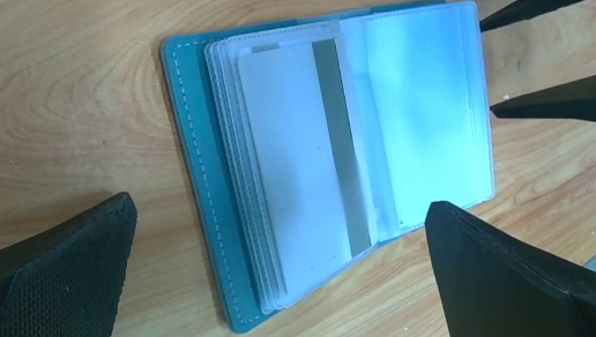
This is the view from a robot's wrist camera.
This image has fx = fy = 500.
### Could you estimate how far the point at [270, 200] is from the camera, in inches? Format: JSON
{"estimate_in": 6.8}

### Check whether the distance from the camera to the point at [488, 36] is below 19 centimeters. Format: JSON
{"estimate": false}

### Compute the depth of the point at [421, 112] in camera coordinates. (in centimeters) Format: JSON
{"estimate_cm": 22.0}

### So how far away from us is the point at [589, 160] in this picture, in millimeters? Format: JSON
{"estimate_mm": 384}

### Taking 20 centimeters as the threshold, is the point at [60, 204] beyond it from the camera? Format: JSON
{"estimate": false}

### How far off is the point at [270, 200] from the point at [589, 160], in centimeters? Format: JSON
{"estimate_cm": 31.4}

